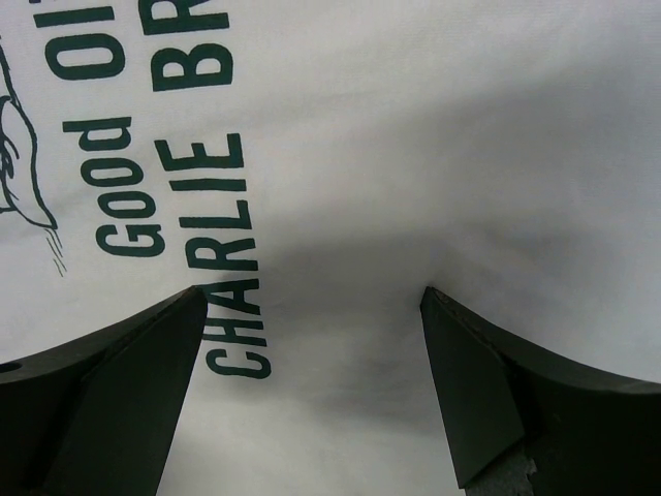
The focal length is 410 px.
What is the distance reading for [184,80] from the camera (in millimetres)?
134

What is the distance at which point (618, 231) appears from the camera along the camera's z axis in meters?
0.13

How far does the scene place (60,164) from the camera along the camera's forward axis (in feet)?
0.50

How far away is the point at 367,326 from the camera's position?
15.7 cm

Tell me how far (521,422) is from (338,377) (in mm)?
102

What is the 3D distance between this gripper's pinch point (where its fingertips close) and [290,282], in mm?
12

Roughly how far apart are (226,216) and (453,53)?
93 millimetres

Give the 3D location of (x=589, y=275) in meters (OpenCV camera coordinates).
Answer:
(0.087, 0.007, 0.135)

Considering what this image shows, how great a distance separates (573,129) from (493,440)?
9.2cm

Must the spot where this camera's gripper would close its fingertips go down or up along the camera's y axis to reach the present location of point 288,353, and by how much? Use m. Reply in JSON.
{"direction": "down", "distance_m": 0.025}

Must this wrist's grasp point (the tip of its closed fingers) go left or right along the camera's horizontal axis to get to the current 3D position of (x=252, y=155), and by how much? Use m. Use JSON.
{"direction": "left", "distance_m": 0.021}

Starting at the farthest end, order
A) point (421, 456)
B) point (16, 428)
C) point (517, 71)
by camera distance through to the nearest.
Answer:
point (421, 456), point (517, 71), point (16, 428)

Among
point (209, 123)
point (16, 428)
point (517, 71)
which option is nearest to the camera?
point (16, 428)

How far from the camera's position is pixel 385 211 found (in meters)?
0.14

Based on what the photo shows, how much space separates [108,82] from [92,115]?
1.4 centimetres

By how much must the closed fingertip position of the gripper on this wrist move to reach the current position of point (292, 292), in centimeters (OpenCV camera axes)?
(-0.8, -0.2, 0.8)

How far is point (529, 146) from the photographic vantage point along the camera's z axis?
0.12m

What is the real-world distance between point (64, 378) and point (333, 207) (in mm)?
93

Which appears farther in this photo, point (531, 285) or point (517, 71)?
point (531, 285)

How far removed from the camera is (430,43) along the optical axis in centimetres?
11.8

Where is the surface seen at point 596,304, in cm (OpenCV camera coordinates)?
(9.2, 1.7, 13.8)

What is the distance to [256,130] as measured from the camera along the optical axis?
13.6cm

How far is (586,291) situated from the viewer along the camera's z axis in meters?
0.14

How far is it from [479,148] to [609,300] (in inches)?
2.75

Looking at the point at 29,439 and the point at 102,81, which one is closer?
the point at 29,439

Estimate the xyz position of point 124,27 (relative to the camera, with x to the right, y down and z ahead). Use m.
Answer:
(-0.067, -0.074, 0.130)
